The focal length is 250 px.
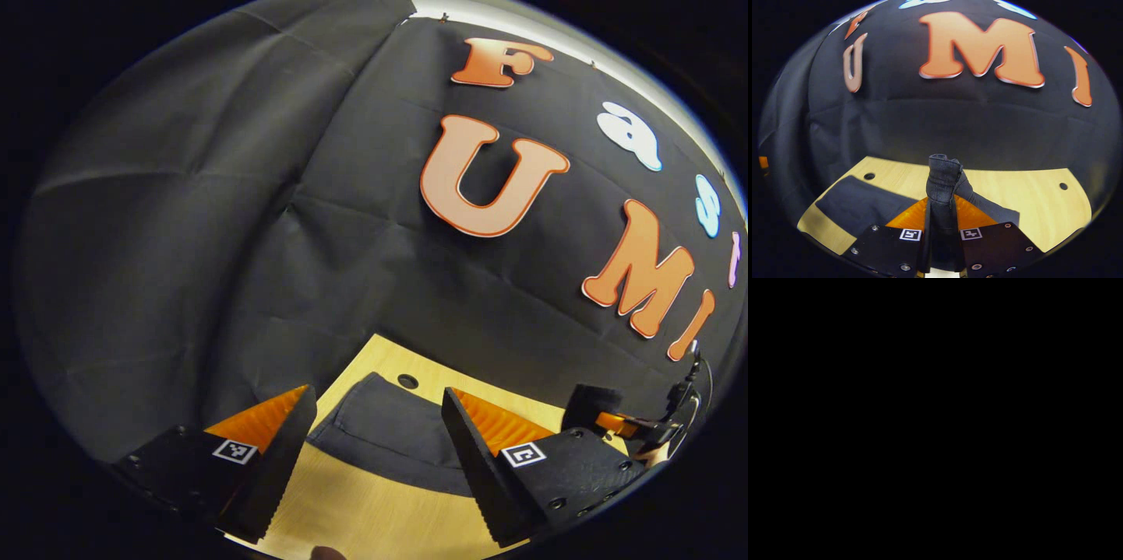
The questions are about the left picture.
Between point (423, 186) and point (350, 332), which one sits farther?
point (350, 332)

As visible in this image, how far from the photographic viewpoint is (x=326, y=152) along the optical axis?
0.542 metres

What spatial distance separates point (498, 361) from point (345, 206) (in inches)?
25.87

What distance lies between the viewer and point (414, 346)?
28.90 inches

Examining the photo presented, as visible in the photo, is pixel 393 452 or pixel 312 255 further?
pixel 312 255

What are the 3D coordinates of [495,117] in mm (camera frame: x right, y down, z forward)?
(300, -468, 440)

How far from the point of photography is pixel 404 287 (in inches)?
27.59

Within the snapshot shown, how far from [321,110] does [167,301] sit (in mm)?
584

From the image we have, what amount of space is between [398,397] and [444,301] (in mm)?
310

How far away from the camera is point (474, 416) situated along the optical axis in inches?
3.97

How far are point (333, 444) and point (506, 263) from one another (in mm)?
565

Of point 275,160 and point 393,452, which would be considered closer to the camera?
point 393,452

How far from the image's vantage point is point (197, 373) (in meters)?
0.488

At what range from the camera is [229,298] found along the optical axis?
1.788 ft

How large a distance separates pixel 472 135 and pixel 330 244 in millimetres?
501

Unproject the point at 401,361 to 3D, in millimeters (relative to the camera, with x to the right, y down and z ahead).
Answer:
(78, 265, 670)

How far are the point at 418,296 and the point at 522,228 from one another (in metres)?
0.348

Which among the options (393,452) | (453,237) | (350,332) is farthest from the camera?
(350,332)

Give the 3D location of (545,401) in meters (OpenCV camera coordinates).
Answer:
(0.576, 0.462, 0.596)

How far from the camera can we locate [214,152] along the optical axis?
1.098 ft

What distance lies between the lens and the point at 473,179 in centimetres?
52.9

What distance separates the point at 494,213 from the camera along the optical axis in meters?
0.504

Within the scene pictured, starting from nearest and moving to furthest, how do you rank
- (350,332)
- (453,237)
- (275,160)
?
(275,160) < (453,237) < (350,332)
